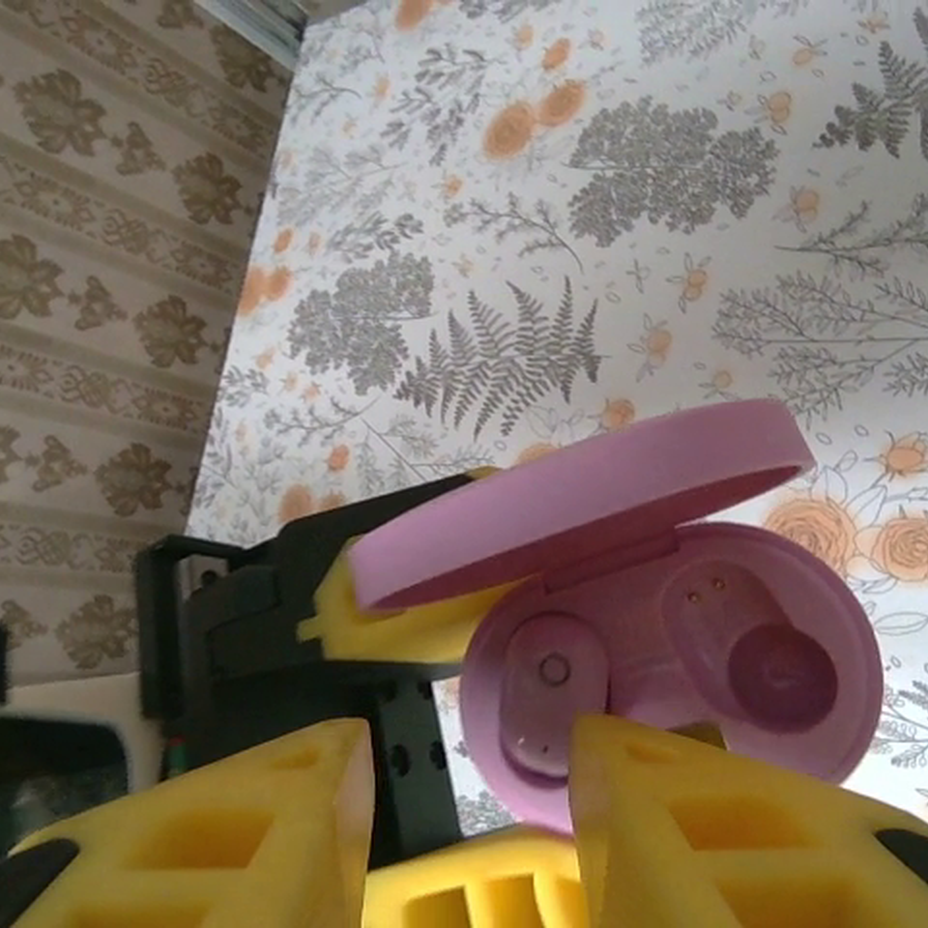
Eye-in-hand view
Pushing the lid from its right side in the image, would it travel toward the edge or the middle of the photo?
A: the middle
B: the edge

A

Cropping away the half of the image without the lid, which half would be kept, right or left?
A: left
B: right

B

Trimming the picture strip by strip from its bottom, does the lid survive longer than the earbud at [557, 667]?
A: no
B: yes

B

Reading the photo row by row from the bottom, which of the earbud at [557, 667] or the lid would you reach first?
A: the lid
B: the earbud

B

